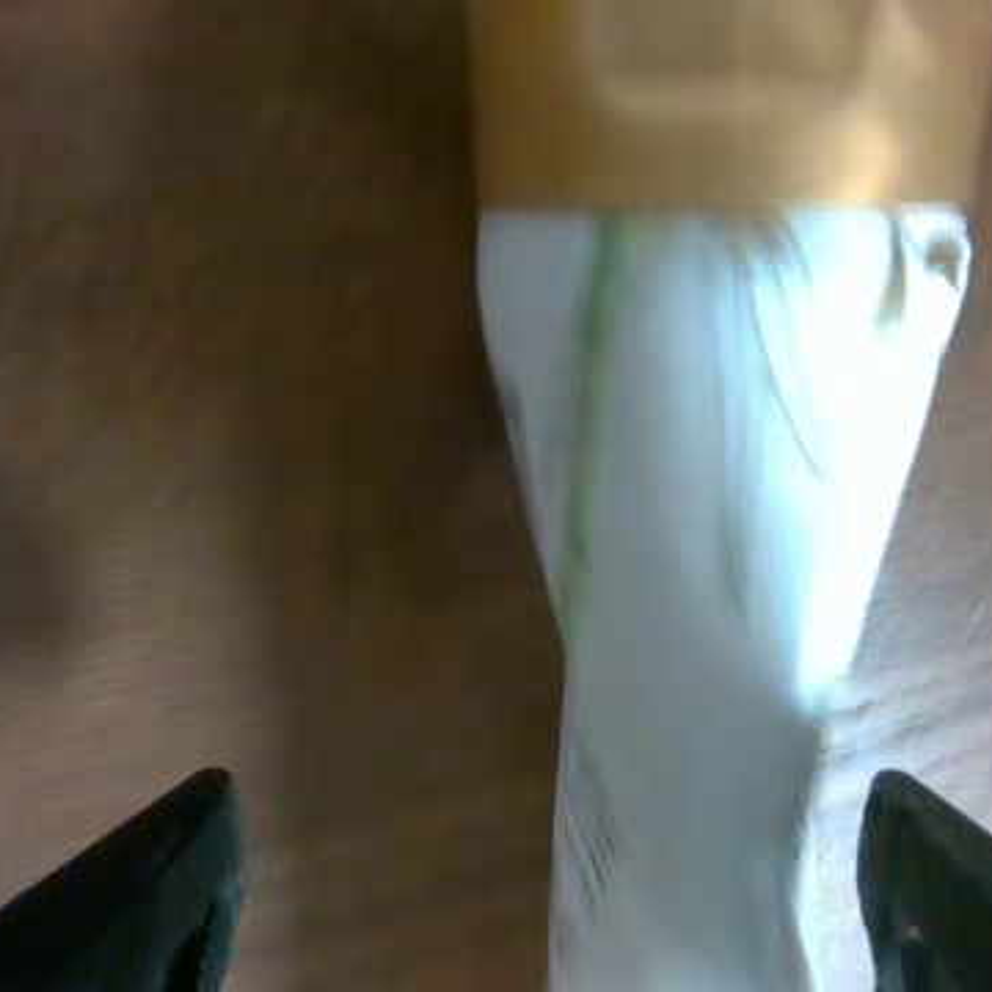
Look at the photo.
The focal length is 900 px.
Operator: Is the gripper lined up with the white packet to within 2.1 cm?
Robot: Nope
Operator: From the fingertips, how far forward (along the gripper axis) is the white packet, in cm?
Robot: 1.5
